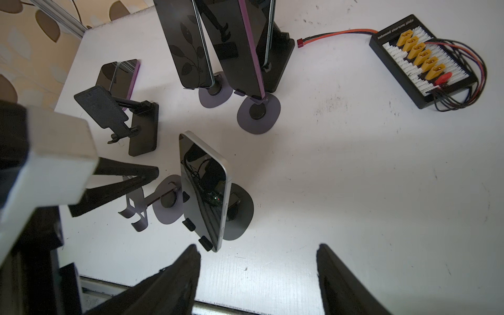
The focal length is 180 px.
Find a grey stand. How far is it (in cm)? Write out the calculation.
Pixel: (258, 116)
Edges: (248, 131), (269, 93)
Size in the image = sqrt((269 - 248)^2 + (131 - 93)^2) = 43 px
Actual size: about 8.2 cm
Distance = focal length * actual size / size in the image = 180 * 8.2 / 43 = 34.3 cm
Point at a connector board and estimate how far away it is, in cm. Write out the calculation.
Pixel: (417, 62)
Edges: (393, 24), (448, 94)
Size in the image = sqrt((448 - 393)^2 + (94 - 24)^2) = 89 px
Actual size: about 13.7 cm
Distance = focal length * actual size / size in the image = 180 * 13.7 / 89 = 27.7 cm
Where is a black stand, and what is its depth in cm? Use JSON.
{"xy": [102, 105], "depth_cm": 32.8}
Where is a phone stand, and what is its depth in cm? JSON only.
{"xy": [214, 96], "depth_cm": 38.5}
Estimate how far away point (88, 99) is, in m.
0.32
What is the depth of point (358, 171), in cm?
26.1
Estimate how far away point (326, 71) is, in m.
0.32
